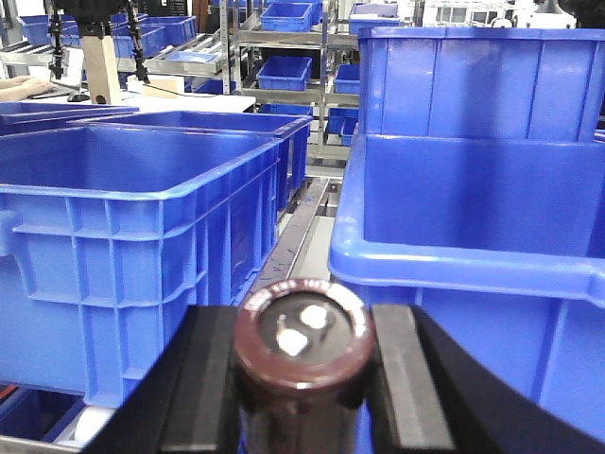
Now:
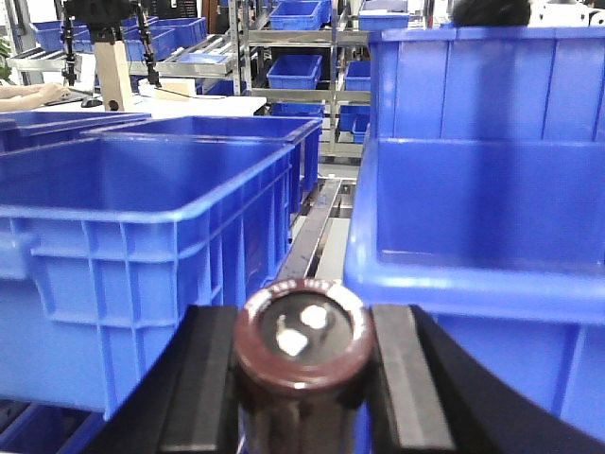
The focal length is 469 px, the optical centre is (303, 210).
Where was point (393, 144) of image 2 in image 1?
[381, 140]
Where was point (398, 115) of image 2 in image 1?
[386, 112]
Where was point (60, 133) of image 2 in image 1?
[45, 122]
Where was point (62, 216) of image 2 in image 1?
[46, 191]
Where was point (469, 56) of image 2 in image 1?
[457, 55]
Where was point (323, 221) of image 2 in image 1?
[310, 217]
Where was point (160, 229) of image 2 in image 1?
[145, 208]
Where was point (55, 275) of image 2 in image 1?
[36, 253]
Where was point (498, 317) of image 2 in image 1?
[482, 292]
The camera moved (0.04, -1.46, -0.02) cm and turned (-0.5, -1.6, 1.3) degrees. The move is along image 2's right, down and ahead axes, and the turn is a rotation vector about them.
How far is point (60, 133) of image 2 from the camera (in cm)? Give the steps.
In image 1: (45, 122)
Lens distortion: small
Corrected for the turn = (45, 122) rotated by (0.5, 1.6, -1.3) degrees = (59, 125)
Disparity in y = 125 - 133 = -8 px, too small to triangulate
Depth ≈ 81.3 cm
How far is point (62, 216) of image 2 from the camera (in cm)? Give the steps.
In image 1: (46, 191)
Lens distortion: small
Corrected for the turn = (46, 191) rotated by (0.5, 1.6, -1.3) degrees = (62, 193)
Disparity in y = 193 - 216 = -23 px
Pixels from centre = 193 - 210 = -17 px
Depth = (focal length · move down - pixels from centre · move ahead) / disparity = (469 · (-1.46) - (-17) · (-0.02)) / (-23) = (-684.74 - 0.34) / (-23) = -685.08 / (-23) = 29.8 cm
